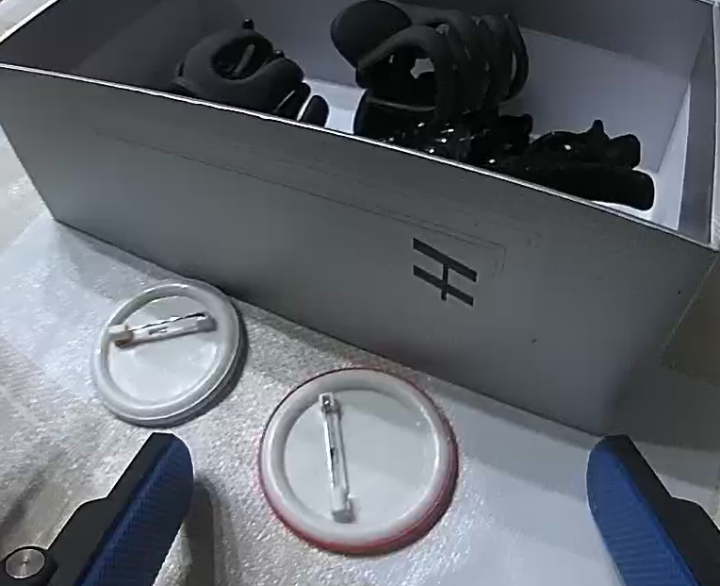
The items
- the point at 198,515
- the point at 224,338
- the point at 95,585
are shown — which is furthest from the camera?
the point at 224,338

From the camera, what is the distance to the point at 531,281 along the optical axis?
0.310ft

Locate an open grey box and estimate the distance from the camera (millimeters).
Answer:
[377,232], 103 millimeters

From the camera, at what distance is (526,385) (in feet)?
0.391

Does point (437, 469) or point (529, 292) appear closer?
point (529, 292)

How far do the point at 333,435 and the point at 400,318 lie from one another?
3.0 cm

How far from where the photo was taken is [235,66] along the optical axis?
158 mm

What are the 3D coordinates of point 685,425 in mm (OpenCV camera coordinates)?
(77, 32, 121)

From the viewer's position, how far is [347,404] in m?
0.131

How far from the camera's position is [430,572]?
0.109 meters

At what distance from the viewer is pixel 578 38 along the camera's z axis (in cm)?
14.8

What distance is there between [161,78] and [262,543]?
0.166 m

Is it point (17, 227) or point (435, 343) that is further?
point (17, 227)

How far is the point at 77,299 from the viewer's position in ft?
0.516

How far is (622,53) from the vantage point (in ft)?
0.472

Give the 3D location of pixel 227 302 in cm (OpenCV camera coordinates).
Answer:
(-3.4, 0.3, 14.8)

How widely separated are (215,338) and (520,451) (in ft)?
0.259
